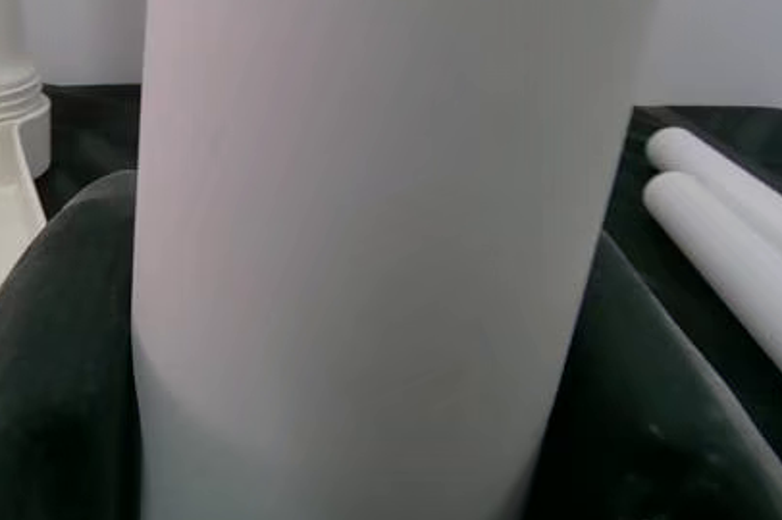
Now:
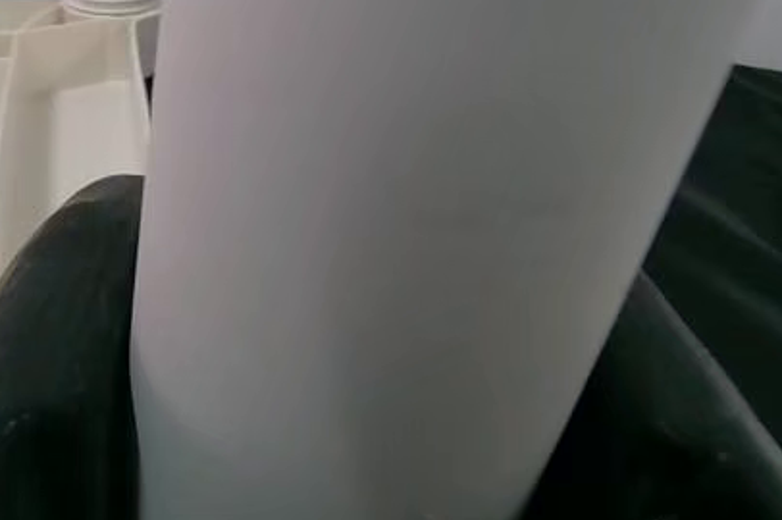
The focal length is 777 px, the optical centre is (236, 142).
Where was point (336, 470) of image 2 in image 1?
out of view
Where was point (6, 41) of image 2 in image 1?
out of view
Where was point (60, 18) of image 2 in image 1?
out of view
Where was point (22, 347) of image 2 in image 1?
on the gripper
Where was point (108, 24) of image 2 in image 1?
out of view
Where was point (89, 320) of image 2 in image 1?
on the gripper
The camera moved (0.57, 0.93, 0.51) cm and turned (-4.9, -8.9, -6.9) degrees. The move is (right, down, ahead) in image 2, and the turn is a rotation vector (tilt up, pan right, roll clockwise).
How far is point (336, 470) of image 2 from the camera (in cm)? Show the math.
In image 1: out of view, so can't triangulate
Depth ≈ 5.5 cm
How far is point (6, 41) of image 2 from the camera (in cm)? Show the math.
In image 1: out of view, so can't triangulate
Depth ≈ 36.9 cm
